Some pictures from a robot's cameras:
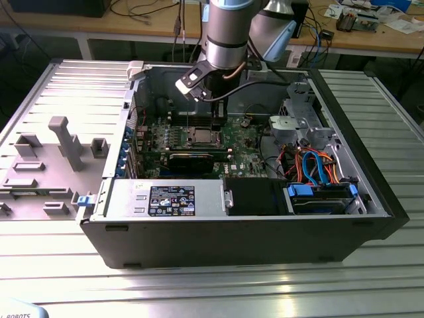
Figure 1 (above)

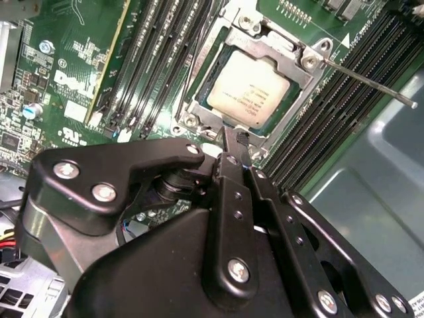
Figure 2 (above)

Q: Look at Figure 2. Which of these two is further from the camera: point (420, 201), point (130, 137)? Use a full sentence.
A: Between point (130, 137) and point (420, 201), the one that lies farther from the camera is point (130, 137).
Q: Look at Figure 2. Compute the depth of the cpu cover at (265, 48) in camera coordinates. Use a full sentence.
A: The distance from the camera to the cpu cover at (265, 48) is 15.3cm.
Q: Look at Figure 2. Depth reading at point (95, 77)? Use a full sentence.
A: The photo places point (95, 77) at a depth of 16.8cm.
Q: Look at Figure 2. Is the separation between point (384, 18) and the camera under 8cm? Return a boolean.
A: False
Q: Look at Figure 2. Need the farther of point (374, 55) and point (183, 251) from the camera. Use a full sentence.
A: For point (374, 55) versus point (183, 251), the deeper object is point (374, 55).
